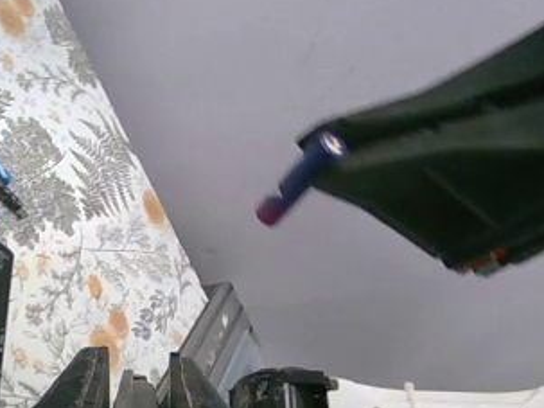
In this image, the depth of point 15,227 is roughly 505 mm.
The distance from point 413,186 to point 110,17 is 582 mm.
In camera coordinates, point 182,378 has a depth of 118 mm.
Of point 325,15 and point 413,186, the lower depth value goes to point 413,186.
The camera is separated from point 255,47 by 748 mm.
The distance between the lens and point 110,17 is 756 mm.
